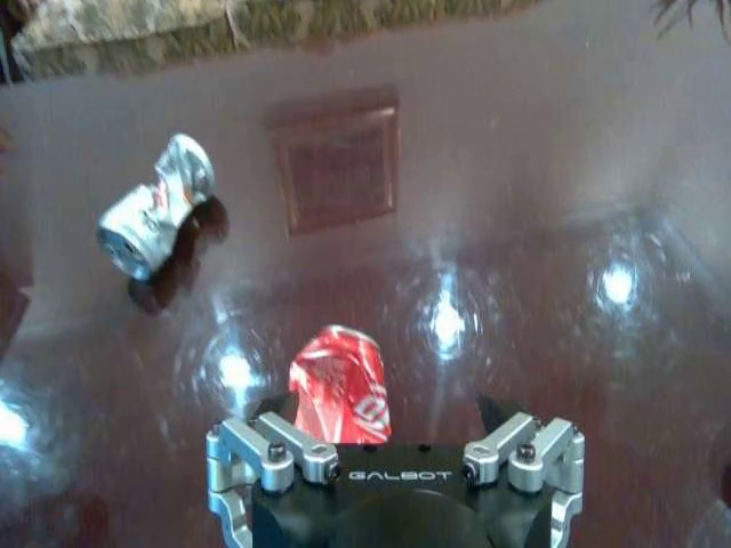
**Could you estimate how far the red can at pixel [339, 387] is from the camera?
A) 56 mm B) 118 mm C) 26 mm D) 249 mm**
D

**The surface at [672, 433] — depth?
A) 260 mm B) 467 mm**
A

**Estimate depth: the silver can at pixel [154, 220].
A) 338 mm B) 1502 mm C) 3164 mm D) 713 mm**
A

